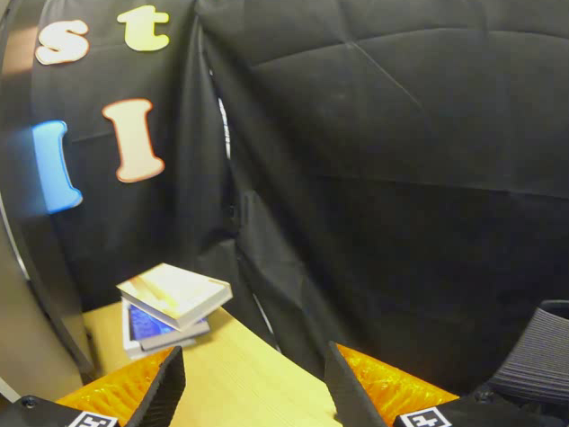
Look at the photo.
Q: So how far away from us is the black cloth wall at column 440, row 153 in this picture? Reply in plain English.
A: The black cloth wall at column 440, row 153 is at a depth of 48.4 centimetres.
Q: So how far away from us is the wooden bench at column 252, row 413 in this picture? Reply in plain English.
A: The wooden bench at column 252, row 413 is at a depth of 37.1 centimetres.
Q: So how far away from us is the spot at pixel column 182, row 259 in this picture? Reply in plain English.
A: The spot at pixel column 182, row 259 is at a depth of 97.2 centimetres.
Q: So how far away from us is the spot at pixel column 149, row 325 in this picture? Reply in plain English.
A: The spot at pixel column 149, row 325 is at a depth of 53.4 centimetres.
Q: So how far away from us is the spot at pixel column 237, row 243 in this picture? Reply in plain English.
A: The spot at pixel column 237, row 243 is at a depth of 104.5 centimetres.
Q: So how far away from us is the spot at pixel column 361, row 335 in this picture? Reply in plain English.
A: The spot at pixel column 361, row 335 is at a depth of 76.4 centimetres.
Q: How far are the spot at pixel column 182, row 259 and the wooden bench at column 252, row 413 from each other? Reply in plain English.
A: The 3D distance between the spot at pixel column 182, row 259 and the wooden bench at column 252, row 413 comes to 71.0 centimetres.
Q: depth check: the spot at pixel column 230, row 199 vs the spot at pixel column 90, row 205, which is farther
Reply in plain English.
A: Depth comparison of the spot at pixel column 230, row 199 and the spot at pixel column 90, row 205: the farther is the spot at pixel column 230, row 199.
